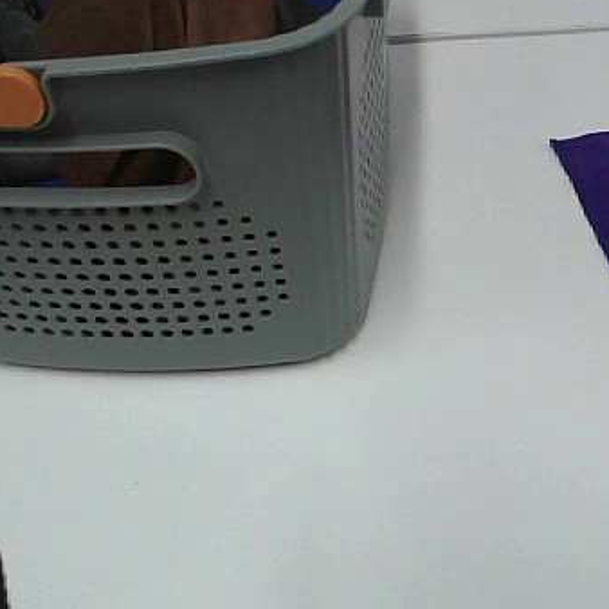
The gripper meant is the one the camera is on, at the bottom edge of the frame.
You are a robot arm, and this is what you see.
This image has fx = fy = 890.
the basket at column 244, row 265 camera depth = 41 cm
the basket horizontal side vs hand = left
